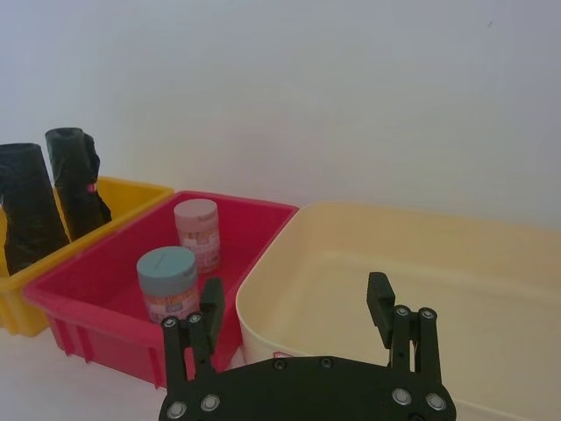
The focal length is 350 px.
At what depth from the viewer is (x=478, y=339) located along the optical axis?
1.063 ft

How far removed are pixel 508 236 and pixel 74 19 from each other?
0.68 m

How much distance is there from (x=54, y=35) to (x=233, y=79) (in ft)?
1.07

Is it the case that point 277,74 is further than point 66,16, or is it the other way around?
point 66,16

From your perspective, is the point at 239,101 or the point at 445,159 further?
the point at 239,101

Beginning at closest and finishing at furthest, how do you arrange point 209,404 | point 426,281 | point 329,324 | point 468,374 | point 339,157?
point 209,404 < point 468,374 < point 329,324 < point 426,281 < point 339,157

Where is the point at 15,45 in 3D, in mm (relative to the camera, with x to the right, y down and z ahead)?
(-462, -286, 591)

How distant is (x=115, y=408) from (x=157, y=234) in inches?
8.14

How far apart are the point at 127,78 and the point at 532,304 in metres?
0.63

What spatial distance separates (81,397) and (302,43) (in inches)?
17.31

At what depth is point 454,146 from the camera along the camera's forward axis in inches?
16.93

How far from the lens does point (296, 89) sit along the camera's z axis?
46.5cm

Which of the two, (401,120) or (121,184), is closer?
(401,120)

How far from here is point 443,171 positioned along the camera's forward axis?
44.6 cm

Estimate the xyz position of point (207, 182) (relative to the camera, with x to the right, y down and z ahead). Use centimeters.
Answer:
(-12.5, -4.6, 57.5)

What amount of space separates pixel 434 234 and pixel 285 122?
24.8 centimetres

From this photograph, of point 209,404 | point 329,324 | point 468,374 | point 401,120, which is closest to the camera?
point 209,404

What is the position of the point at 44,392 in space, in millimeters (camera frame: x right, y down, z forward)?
(-192, 147, 275)

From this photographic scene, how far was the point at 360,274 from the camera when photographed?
0.42 m

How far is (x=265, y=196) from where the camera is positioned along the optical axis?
1.796 feet

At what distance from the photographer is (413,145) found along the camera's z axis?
446 mm

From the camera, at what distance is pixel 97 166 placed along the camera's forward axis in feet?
1.43

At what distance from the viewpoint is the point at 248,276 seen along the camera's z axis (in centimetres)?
28.4
